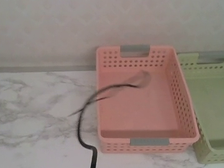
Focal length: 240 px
The width across the pink basket at (146, 142) works out to 21.7cm.
